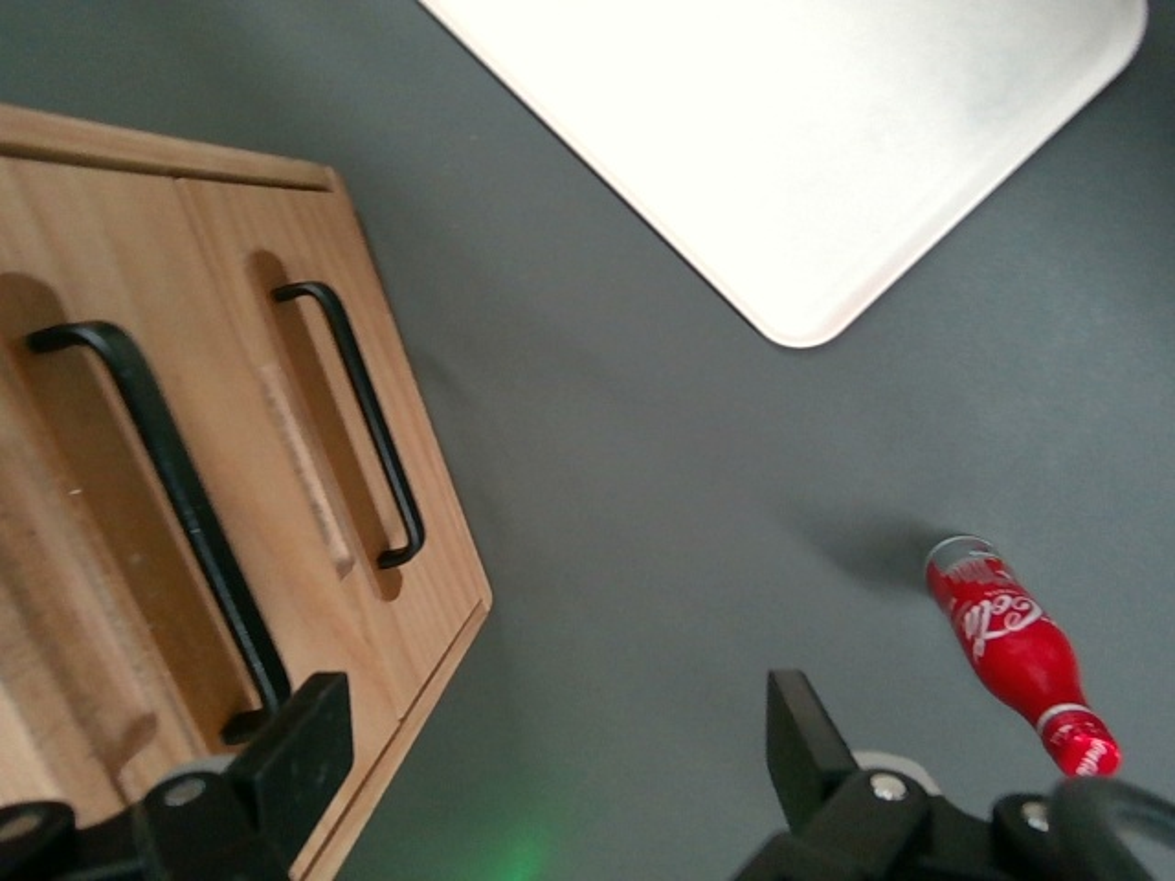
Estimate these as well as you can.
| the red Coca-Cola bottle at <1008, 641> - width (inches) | 2.0 |
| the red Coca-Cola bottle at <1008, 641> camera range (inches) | 15.1 |
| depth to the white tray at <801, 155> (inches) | 17.1 |
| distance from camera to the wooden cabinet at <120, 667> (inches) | 9.6 |
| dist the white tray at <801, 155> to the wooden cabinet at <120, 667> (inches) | 17.0 |
